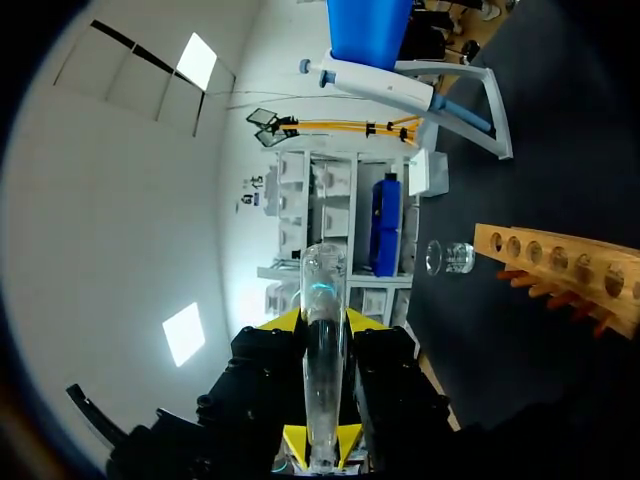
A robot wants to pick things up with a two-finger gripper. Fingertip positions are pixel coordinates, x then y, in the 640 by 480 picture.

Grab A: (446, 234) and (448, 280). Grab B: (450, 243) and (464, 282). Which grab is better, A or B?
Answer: A

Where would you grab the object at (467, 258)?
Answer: [[445, 280], [447, 235]]

